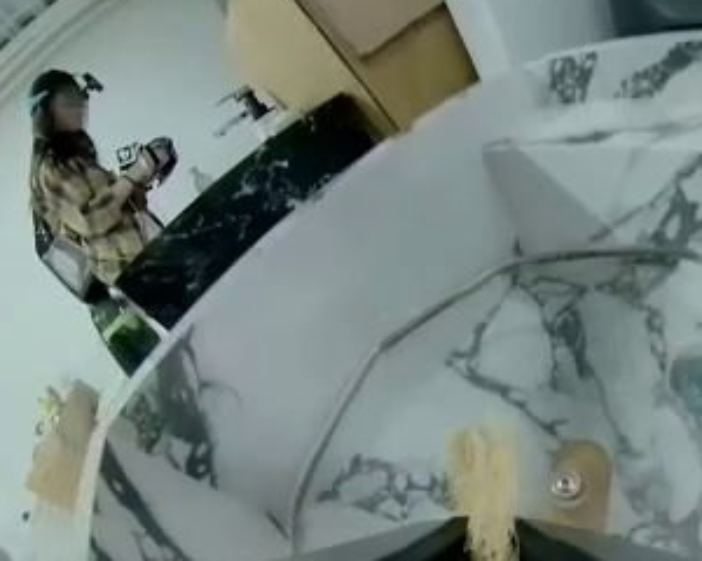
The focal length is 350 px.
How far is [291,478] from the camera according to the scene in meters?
0.253

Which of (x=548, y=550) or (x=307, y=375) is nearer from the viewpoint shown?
(x=548, y=550)

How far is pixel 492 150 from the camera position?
0.250 metres

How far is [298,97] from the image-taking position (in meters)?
0.821

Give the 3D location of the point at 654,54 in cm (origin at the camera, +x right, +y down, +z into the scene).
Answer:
(17.5, -15.9, 15.8)

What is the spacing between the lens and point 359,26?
1.743 feet

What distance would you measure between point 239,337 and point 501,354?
0.191 metres

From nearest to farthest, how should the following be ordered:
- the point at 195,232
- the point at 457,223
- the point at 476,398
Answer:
the point at 476,398, the point at 457,223, the point at 195,232

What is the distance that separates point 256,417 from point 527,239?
0.846 ft

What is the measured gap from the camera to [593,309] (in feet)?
0.759

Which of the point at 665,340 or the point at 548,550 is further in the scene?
the point at 665,340

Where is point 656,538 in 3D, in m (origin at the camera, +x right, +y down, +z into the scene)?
(0.139, 0.126, 0.098)

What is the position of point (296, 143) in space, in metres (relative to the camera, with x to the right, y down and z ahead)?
(-0.103, -0.239, 0.650)

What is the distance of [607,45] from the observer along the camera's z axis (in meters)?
0.190

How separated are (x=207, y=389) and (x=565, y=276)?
0.949 ft

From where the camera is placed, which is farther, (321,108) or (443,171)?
(321,108)

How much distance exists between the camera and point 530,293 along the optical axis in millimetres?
290

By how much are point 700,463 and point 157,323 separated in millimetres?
734

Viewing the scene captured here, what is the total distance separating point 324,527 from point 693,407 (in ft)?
0.900

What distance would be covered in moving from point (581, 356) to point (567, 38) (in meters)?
0.681

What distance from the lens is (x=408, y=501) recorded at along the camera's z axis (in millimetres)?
212

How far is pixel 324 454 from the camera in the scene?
26.3 cm

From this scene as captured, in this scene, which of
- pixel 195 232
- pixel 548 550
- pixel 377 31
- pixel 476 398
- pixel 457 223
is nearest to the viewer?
pixel 548 550
